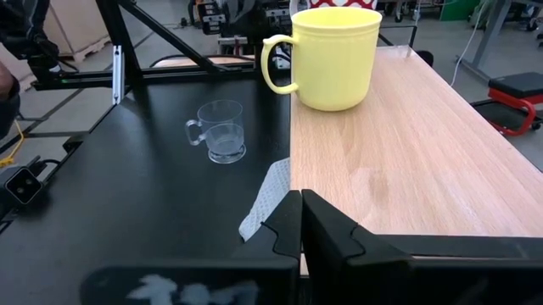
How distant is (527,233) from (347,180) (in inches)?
4.43

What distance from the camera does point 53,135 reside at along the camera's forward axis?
2.110m

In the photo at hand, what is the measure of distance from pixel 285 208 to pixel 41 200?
490mm

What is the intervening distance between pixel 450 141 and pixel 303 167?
0.458ft

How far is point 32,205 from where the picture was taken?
0.407 metres

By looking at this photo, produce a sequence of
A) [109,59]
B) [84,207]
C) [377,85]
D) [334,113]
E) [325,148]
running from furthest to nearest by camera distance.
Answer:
[109,59], [84,207], [377,85], [334,113], [325,148]

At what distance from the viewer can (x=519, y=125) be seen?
5.605 ft

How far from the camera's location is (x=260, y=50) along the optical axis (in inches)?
27.17

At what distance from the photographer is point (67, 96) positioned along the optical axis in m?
2.712

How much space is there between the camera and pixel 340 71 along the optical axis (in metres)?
0.261

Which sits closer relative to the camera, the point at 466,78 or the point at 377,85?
the point at 377,85

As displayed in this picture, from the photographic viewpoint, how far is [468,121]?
0.272 m

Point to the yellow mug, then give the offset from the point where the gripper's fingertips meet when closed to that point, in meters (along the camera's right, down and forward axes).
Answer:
(333, 58), offset (0.045, -0.106, 0.143)

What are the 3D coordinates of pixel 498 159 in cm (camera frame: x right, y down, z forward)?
(18.6, 0.6, 22.4)

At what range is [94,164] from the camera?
1.557 ft

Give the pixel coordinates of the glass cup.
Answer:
[219,131]

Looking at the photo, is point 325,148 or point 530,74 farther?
point 530,74

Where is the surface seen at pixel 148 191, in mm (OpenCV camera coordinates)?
(-193, 59, 418)

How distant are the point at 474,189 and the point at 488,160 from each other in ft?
0.144
